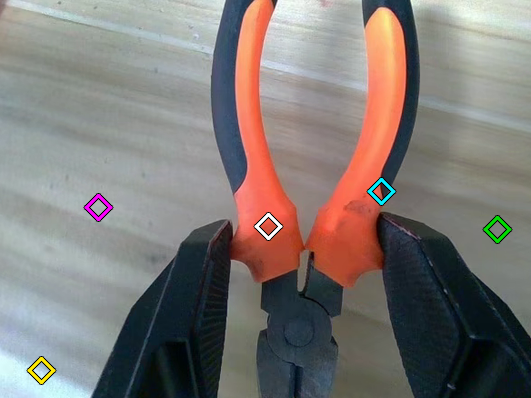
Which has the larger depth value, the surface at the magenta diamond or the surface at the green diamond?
surface at the magenta diamond

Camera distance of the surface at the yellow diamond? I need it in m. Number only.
0.131

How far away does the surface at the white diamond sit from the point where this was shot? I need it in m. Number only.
0.089

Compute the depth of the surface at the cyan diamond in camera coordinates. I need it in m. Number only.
0.089

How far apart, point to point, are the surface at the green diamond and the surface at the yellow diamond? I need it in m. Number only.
0.169

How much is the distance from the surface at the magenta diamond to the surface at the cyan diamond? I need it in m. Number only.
0.109

